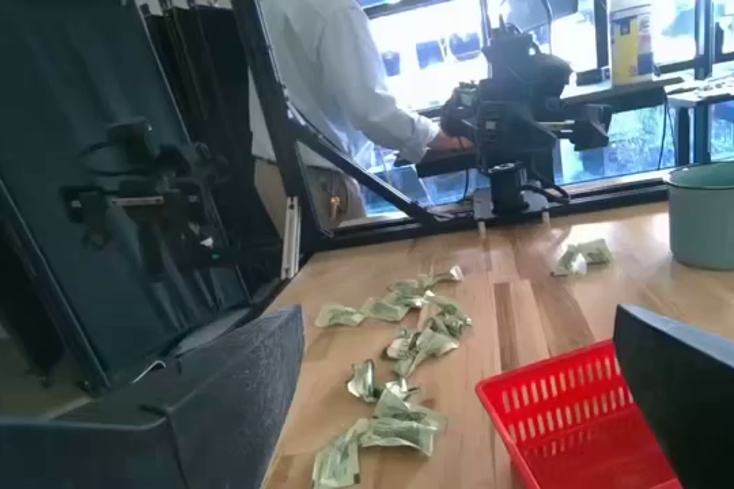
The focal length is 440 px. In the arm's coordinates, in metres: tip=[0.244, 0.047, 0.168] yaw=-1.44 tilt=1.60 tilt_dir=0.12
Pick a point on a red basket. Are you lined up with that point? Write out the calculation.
Red basket: pixel (568, 420)
Where the gripper would land if lowered straight down: below the picture
Offset right in the picture ~ 0.057 m
Offset up in the picture ~ 0.157 m
Picture right, in the arm's axes = (cos(yaw), sin(yaw)) = (cos(-1.44), sin(-1.44)) = (0.130, -0.991)
Picture up, in the arm's axes = (-sin(yaw), cos(yaw)) = (0.991, 0.130)
Move = offset right * picture right + offset up * picture up = 0.057 * (0.130, -0.991) + 0.157 * (0.991, 0.130) = (0.163, -0.036) m
Goal = tip + move = (0.244, 0.047) + (0.163, -0.036) = (0.407, 0.011) m
Length of the move = sqrt(0.163**2 + (-0.036)**2) = 0.167 m
Lined up (within 0.02 m)? 0.167 >= 0.02, so no
